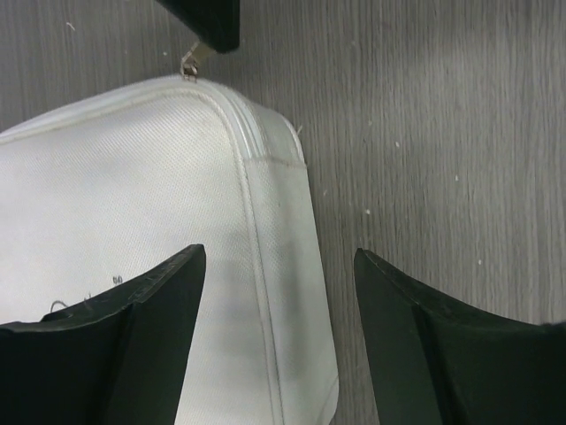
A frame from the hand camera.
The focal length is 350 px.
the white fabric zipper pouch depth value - 20.1 cm.
